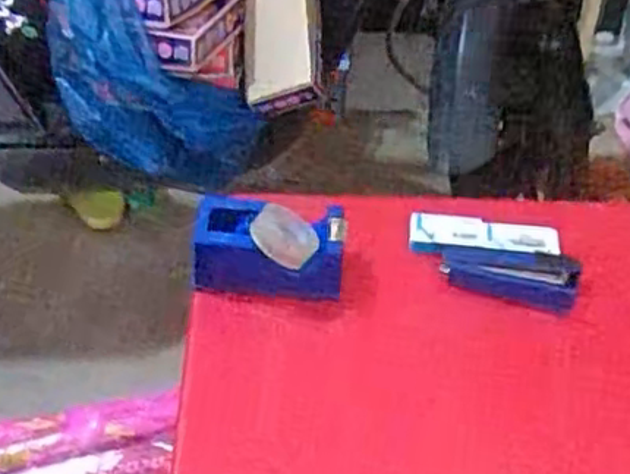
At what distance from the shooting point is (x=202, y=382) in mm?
572

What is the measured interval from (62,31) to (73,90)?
0.070 meters

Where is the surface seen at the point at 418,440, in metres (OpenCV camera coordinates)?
(0.069, 0.137, 0.563)

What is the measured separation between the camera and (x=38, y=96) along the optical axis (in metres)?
0.985

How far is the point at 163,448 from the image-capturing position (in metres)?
0.995

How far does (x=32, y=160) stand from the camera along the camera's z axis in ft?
3.382

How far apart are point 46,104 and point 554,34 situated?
0.656 m

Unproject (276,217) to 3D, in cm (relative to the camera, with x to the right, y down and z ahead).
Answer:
(-2.6, -1.3, 56.4)

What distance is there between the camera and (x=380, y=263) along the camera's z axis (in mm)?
602

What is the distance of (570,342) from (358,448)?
159mm

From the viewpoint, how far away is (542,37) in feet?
3.672

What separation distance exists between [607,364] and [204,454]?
0.902ft

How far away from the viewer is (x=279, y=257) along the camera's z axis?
55.3 centimetres

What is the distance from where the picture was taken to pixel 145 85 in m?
0.942

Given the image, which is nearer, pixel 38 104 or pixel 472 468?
pixel 472 468

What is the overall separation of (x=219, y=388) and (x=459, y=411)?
0.538 ft

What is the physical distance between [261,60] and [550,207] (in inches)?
19.94

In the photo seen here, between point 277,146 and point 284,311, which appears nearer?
point 284,311

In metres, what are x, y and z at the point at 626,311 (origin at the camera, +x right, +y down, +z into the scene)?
(0.209, 0.050, 0.570)

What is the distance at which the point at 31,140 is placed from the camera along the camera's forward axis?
3.325ft
